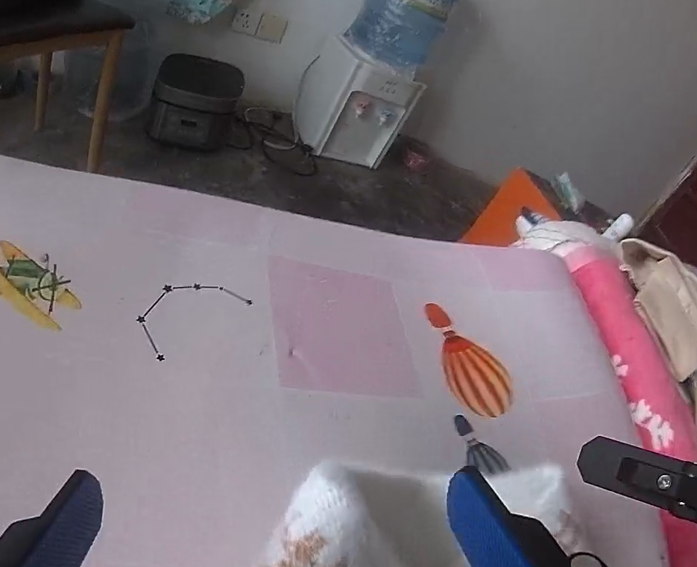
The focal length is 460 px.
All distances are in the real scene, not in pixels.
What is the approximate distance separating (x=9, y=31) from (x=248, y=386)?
0.73 meters

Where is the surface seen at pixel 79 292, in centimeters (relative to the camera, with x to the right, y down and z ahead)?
(-13.9, 0.1, 20.9)

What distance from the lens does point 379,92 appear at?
131.7cm

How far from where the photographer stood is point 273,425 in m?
0.22

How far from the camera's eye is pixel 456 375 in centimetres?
30.3

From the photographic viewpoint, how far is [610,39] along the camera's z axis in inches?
59.09

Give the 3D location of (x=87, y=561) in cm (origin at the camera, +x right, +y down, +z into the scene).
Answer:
(-9.9, 10.6, 13.1)

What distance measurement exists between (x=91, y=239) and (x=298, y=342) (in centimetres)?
13.6

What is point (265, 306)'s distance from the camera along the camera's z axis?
0.871 ft

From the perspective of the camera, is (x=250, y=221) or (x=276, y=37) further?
(x=276, y=37)

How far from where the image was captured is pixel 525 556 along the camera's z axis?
2.84 inches

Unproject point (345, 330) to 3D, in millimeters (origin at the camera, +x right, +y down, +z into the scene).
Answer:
(-2, 29, 282)

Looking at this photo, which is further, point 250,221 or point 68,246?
point 250,221

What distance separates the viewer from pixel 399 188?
61.69 inches

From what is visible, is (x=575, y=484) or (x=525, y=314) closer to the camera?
(x=575, y=484)

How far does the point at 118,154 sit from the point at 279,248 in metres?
0.95

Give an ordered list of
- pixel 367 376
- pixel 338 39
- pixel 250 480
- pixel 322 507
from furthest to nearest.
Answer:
pixel 338 39
pixel 367 376
pixel 250 480
pixel 322 507

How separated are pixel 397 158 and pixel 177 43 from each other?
89.6 centimetres

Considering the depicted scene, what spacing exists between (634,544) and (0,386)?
0.42 metres

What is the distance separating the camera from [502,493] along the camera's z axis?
0.20m

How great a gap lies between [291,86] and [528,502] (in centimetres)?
152.9

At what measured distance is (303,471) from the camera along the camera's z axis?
0.21 m

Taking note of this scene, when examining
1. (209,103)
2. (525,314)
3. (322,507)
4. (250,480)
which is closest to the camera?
(322,507)
